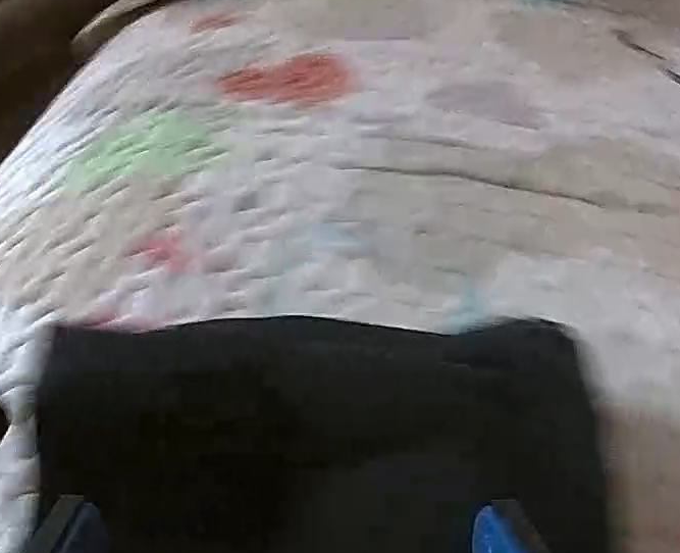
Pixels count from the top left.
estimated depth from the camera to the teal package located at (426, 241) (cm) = not found
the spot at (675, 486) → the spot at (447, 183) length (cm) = 19.3
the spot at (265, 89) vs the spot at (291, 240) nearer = spot at (291, 240)
